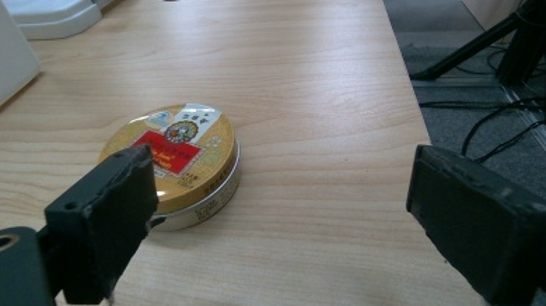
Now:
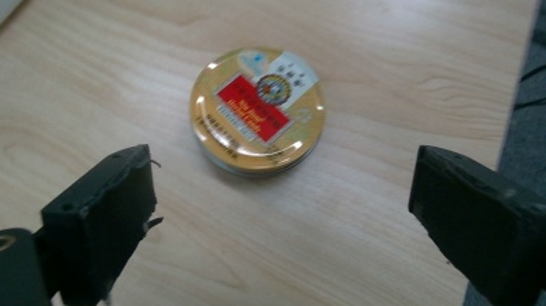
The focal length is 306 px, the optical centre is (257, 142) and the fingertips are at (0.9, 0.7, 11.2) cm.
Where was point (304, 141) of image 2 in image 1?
[218, 160]
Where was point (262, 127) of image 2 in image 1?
[173, 162]
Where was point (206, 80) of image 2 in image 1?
[114, 144]
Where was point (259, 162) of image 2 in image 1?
[175, 192]
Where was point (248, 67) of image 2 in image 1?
[155, 123]
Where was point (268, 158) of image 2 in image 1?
[183, 186]
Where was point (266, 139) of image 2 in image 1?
[179, 171]
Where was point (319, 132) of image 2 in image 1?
[232, 148]
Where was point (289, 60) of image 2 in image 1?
[192, 109]
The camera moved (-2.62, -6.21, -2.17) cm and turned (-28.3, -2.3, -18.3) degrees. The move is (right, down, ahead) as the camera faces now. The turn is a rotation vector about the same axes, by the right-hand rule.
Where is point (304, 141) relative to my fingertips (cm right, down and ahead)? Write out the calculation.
Same point in image 1: (218, 160)
Lens distortion: small
Without the rotation = (218, 160) rotated by (28.3, 2.3, 18.3) degrees = (249, -10)
Shift in y = -10 - 141 = -151 px
Pixels from centre = -10 - 142 = -152 px
Depth = (focal length · move down - pixels from centre · move ahead) / shift = (306 · (-6.21) - (-152) · (-2.17)) / (-151) = (-1900.26 - 329.84) / (-151) = -2230.1 / (-151) = 14.8 cm
Right of the camera = (x - centre x) · depth / focal length = (304 - 257) · 14.8 / 306 = 2.3 cm
Down from the camera = (y - centre y) · depth / focal length = (141 - 142) · 14.8 / 306 = 0.0 cm
From the fingertips = (right, down, depth) - fingertips = (2.3, 0.0, 14.8) - (0.9, 0.7, 11.2) = (1.4, -0.7, 3.6) cm
If I closed now, would that point be between the fingertips? no
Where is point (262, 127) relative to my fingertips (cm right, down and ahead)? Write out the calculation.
Same point in image 1: (173, 162)
Lens distortion: small
Without the rotation = (173, 162) rotated by (28.3, 2.3, 18.3) degrees = (201, -25)
Shift in y = -25 - 127 = -152 px
Pixels from centre = -25 - 142 = -167 px
Depth = (focal length · move down - pixels from centre · move ahead) / shift = (306 · (-6.21) - (-167) · (-2.17)) / (-152) = (-1900.26 - 362.39) / (-152) = -2262.65 / (-152) = 14.9 cm
Right of the camera = (x - centre x) · depth / focal length = (262 - 257) · 14.9 / 306 = 0.2 cm
Down from the camera = (y - centre y) · depth / focal length = (127 - 142) · 14.9 / 306 = -0.7 cm
From the fingertips = (right, down, depth) - fingertips = (0.2, -0.7, 14.9) - (0.9, 0.7, 11.2) = (-0.7, -1.4, 3.7) cm
If I closed now, would that point be between the fingertips? no
